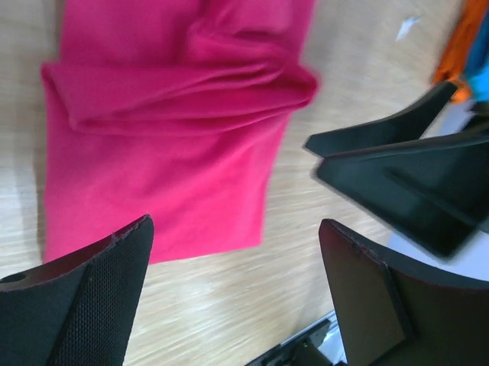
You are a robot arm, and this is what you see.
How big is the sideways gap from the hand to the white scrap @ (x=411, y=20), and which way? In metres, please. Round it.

0.21 m right.

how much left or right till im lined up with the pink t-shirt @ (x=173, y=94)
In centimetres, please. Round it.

4 cm left.

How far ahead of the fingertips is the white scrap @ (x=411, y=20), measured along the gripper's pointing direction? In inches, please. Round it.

Around 12 in.

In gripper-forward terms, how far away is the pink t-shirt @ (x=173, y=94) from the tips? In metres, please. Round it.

Around 0.07 m.

